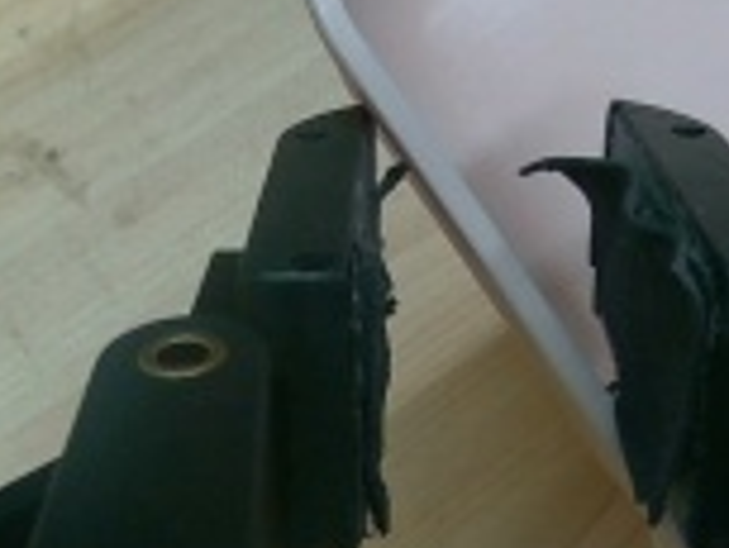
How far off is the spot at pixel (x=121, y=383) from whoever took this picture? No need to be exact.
~3 inches.
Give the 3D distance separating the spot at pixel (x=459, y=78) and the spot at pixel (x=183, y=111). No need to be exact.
~5 inches.
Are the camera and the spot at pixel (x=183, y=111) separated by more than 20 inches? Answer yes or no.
No.
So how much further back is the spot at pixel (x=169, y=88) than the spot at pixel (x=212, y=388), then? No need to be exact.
~6 inches.
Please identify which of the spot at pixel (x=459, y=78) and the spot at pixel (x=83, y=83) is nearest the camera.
The spot at pixel (x=459, y=78).
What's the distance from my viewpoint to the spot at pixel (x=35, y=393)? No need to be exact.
~8 inches.
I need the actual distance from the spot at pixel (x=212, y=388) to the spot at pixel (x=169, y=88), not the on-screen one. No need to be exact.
~7 inches.
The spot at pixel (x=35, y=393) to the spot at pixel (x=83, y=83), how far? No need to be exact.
~3 inches.
